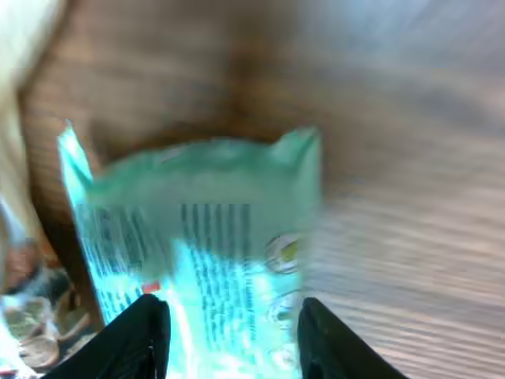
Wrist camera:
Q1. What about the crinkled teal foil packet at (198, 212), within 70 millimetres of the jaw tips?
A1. yep

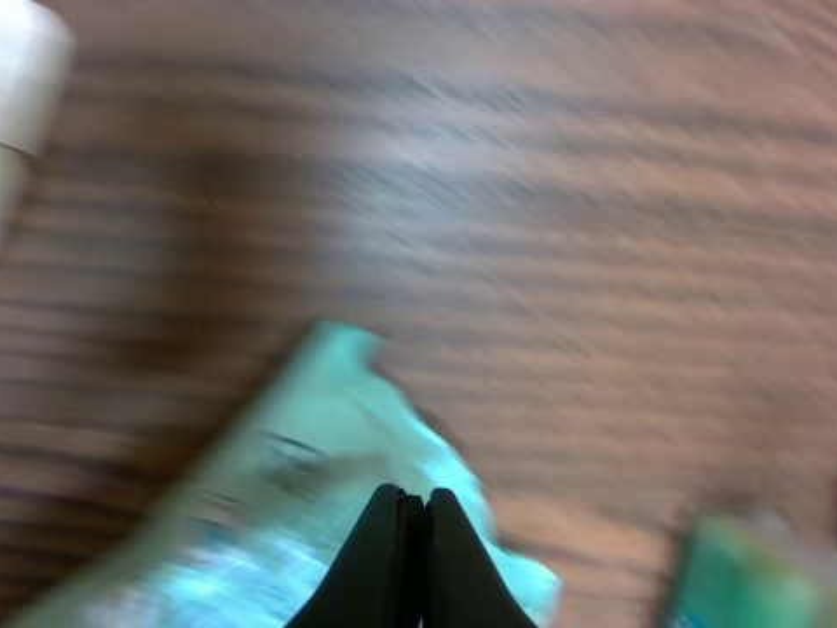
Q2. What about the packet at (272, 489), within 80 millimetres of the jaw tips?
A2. yep

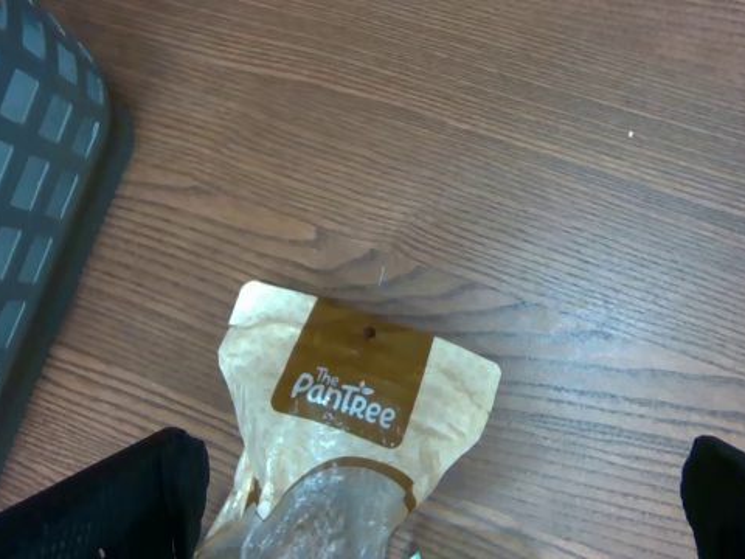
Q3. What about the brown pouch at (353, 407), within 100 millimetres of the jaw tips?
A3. nope

